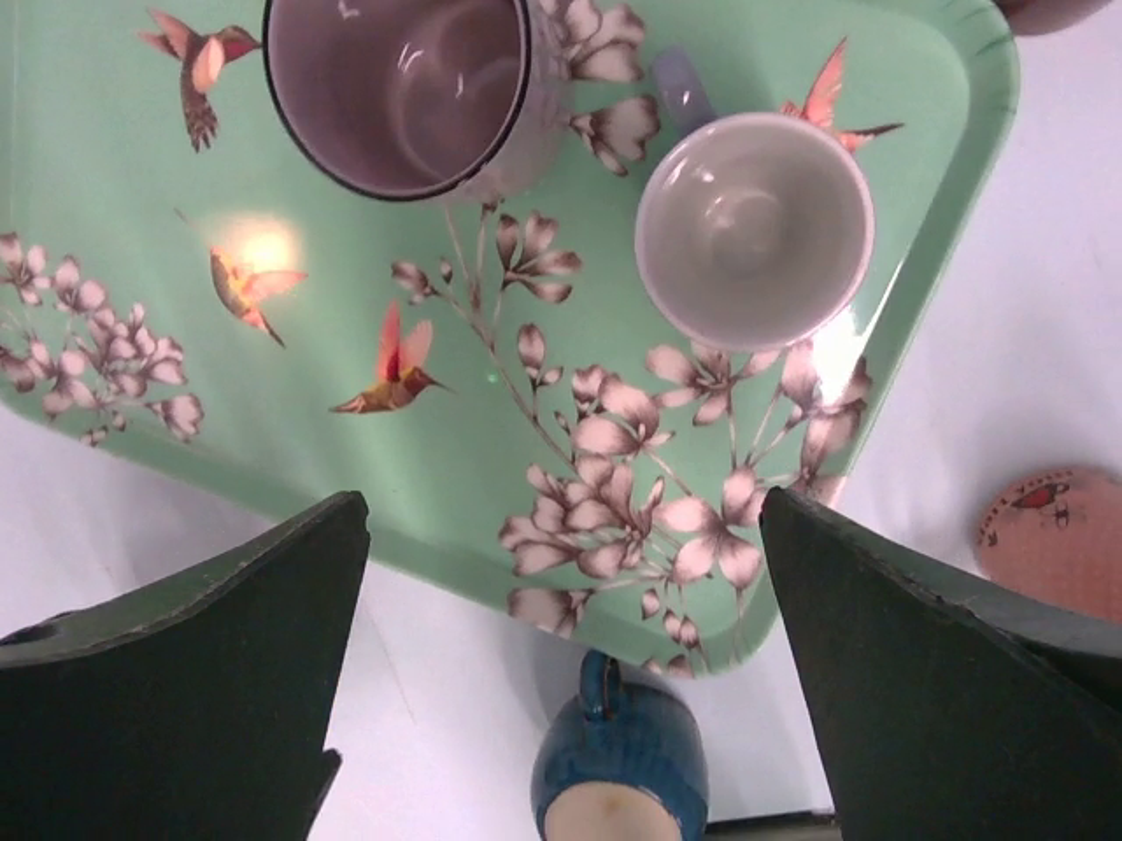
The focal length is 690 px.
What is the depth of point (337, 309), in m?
0.330
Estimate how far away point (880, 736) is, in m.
0.093
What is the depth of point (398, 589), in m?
0.373
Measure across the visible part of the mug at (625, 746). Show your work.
Physical span ~ 7.9 cm
Edge pixels: (542, 746), (702, 746)
Span in pixels = 702 - 542 = 160 px
